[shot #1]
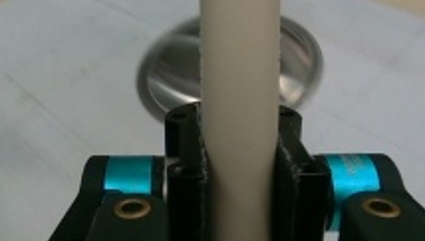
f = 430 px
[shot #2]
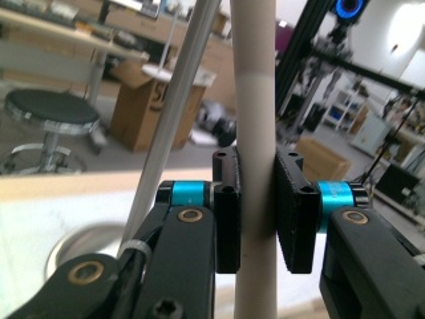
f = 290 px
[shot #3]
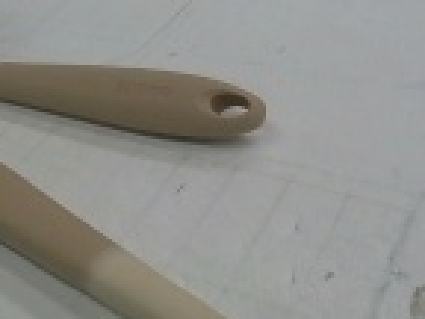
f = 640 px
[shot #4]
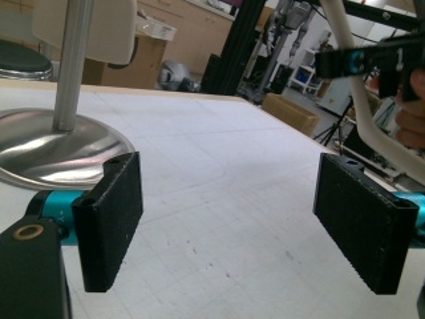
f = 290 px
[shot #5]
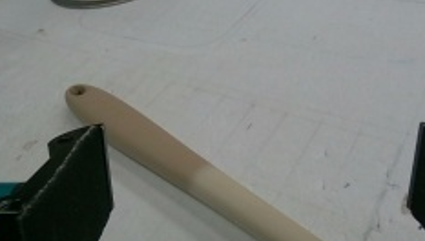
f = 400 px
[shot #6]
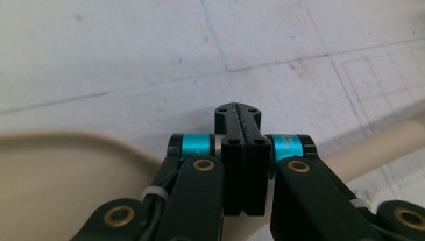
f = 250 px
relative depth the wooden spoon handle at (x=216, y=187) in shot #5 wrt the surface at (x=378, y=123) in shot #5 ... -1 inch
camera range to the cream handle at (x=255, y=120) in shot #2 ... 4 inches
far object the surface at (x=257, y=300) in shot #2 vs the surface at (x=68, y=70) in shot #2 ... the surface at (x=68, y=70) in shot #2
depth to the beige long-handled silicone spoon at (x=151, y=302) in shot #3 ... 7 inches
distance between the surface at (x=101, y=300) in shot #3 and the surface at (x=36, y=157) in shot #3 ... 3 inches
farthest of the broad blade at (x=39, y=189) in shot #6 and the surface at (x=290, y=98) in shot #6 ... the surface at (x=290, y=98) in shot #6
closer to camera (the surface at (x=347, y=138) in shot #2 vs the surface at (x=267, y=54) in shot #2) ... the surface at (x=267, y=54) in shot #2
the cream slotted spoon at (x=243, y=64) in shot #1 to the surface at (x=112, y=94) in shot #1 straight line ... 11 inches
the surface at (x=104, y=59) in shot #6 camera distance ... 4 inches
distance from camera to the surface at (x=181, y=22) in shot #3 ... 12 inches
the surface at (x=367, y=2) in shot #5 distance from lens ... 11 inches
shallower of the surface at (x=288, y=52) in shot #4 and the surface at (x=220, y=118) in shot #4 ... the surface at (x=220, y=118) in shot #4
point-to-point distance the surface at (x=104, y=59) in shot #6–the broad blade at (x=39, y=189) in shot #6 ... 2 inches
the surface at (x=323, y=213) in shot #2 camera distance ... 3 inches
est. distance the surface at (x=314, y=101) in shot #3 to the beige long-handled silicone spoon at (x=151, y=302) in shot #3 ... 4 inches
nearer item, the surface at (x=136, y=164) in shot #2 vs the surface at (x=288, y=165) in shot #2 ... the surface at (x=288, y=165) in shot #2
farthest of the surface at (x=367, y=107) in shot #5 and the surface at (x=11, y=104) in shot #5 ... the surface at (x=11, y=104) in shot #5
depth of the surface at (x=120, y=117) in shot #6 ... 4 inches
